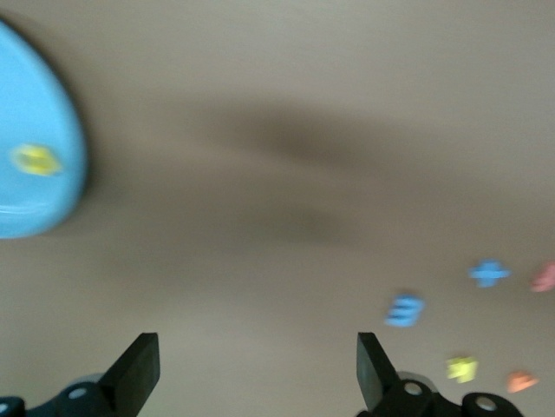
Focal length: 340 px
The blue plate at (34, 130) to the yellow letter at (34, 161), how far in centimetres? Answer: 2.6
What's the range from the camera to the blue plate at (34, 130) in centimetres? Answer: 27.9
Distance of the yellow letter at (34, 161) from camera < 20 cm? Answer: No
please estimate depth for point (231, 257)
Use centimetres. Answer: 33.6
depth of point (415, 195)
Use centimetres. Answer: 29.9
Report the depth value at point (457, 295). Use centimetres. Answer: 34.5
